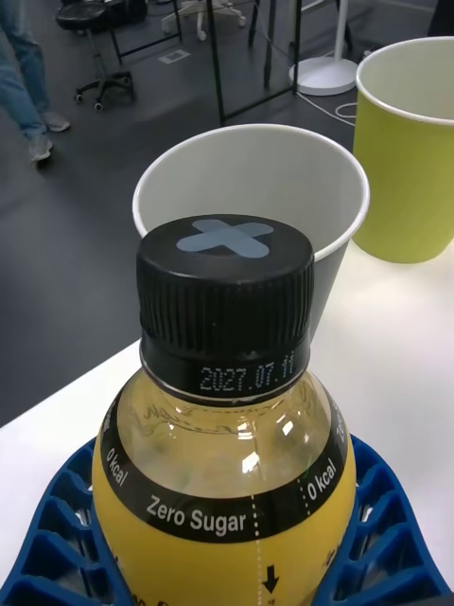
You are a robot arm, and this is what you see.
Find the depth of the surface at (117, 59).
About 9.8 feet.
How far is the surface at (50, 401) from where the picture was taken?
About 1.5 feet.
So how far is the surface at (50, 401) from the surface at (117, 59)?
About 11.0 feet.
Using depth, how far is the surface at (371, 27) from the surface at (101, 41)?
About 7.5 feet.
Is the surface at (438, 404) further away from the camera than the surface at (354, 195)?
Yes.
